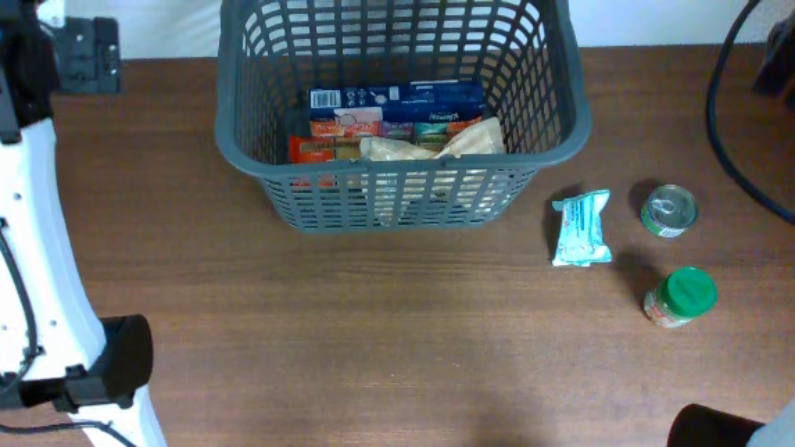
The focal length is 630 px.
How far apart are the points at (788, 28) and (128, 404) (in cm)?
59.5
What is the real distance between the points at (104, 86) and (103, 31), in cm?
4.9
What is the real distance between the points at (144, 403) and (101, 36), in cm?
33.7
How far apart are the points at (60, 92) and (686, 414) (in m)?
0.586
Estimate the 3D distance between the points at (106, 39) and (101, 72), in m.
0.030
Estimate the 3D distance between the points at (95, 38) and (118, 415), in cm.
33.0
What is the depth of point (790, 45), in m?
0.468
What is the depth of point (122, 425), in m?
0.564
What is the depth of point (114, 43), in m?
0.574
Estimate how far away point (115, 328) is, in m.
0.526
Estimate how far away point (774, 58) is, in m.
0.475
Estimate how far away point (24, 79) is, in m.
0.386
